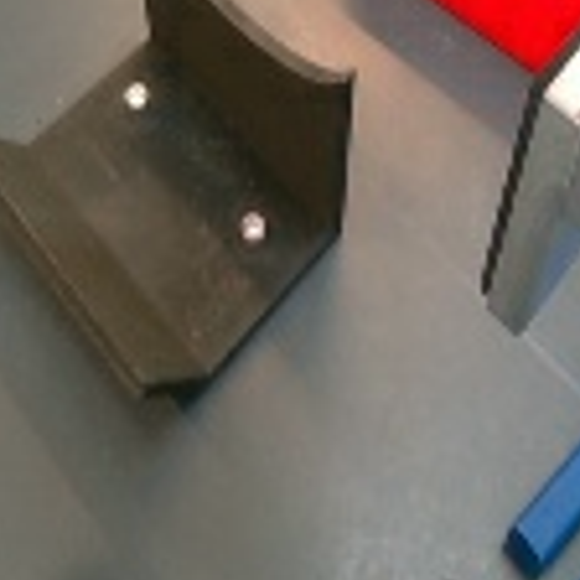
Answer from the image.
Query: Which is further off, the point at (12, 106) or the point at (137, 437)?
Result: The point at (12, 106)
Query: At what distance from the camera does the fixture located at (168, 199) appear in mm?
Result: 342 millimetres
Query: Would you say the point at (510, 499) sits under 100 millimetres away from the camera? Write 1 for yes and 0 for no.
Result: 0
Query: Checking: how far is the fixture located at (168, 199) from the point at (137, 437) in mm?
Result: 79 millimetres
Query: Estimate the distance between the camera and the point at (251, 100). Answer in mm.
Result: 334 millimetres
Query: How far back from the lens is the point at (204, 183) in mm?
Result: 345 millimetres
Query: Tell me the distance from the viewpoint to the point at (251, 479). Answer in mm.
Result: 301 millimetres
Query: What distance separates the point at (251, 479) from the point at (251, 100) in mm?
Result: 116 millimetres
